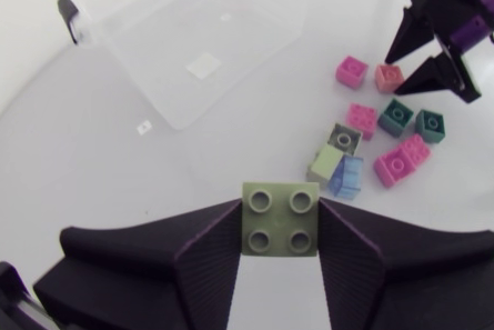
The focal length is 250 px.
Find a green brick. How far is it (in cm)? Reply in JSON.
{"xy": [281, 215], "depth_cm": 10.0}
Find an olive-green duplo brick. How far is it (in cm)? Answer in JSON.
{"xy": [323, 167], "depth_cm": 22.1}
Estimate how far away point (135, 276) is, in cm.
3.8
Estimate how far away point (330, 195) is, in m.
0.238
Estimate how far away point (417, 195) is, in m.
0.234
